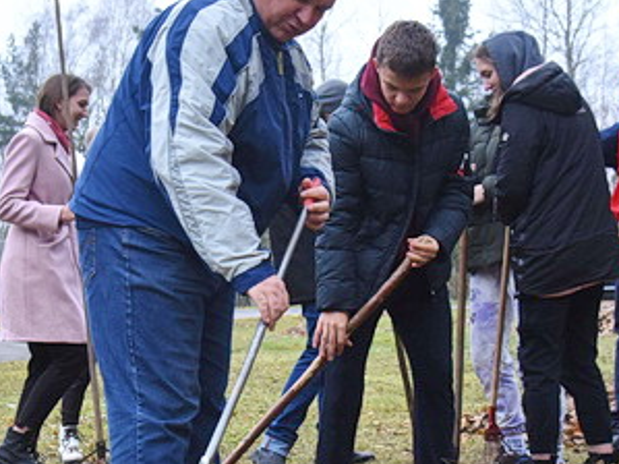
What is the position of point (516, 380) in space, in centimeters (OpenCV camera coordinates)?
(113, 82, 602)

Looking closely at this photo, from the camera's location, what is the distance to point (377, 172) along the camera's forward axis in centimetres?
466

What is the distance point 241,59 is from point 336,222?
1.43 metres

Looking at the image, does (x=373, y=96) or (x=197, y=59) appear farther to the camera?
(x=373, y=96)

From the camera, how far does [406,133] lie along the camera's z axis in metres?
4.65

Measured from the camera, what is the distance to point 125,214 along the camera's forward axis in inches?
130

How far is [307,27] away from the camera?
357 cm

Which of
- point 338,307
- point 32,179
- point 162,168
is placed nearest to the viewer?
point 162,168

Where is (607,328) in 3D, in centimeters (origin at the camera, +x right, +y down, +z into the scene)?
(518, 169, 1926)

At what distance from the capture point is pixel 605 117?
4146cm

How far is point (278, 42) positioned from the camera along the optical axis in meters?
3.53

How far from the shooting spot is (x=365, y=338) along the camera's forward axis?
4.77 m

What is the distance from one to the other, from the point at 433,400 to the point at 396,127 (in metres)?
1.20

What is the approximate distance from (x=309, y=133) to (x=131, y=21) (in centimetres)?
4115

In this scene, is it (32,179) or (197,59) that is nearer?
(197,59)

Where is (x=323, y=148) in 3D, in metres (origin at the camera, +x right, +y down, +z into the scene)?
(0.05, -0.33, 4.24)

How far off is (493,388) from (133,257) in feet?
9.80

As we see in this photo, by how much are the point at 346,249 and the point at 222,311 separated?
111 centimetres

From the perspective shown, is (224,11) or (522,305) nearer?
(224,11)

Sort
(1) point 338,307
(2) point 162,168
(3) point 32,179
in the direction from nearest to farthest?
1. (2) point 162,168
2. (1) point 338,307
3. (3) point 32,179

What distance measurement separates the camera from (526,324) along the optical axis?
205 inches

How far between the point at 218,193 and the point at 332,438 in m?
1.80

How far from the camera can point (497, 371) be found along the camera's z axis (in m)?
5.80
